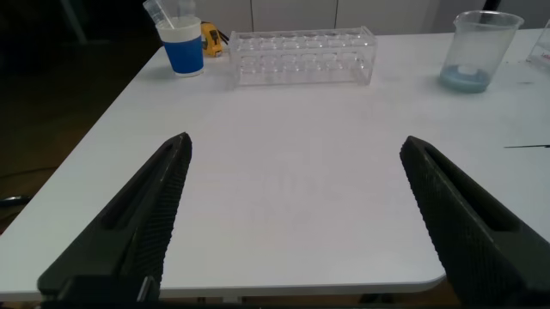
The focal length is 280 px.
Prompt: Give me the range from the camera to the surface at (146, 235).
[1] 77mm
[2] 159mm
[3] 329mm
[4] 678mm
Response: 1

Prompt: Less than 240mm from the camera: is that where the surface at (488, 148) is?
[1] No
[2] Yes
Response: 1

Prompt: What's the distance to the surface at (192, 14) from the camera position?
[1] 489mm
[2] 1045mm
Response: 1

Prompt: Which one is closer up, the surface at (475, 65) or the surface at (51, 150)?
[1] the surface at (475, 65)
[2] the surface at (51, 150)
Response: 1

